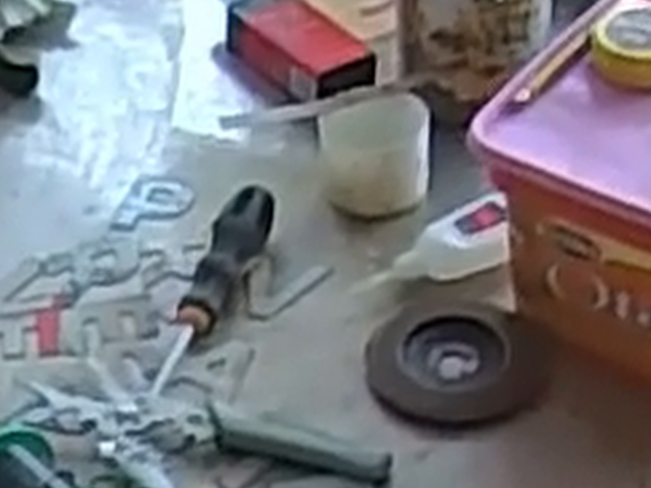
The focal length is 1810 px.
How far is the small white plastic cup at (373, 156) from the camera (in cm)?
111.6
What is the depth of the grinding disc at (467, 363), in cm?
99.8
